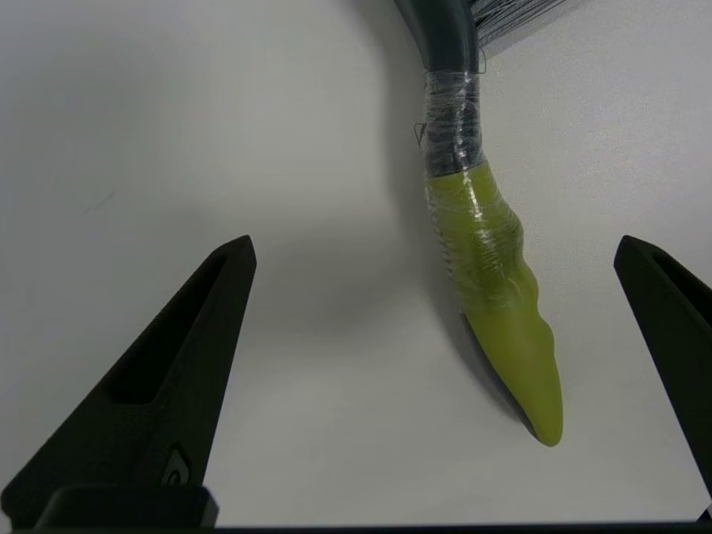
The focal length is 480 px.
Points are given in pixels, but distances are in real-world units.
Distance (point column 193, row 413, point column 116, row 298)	130 millimeters.
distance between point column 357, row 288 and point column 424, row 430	67 millimeters.
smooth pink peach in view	False.
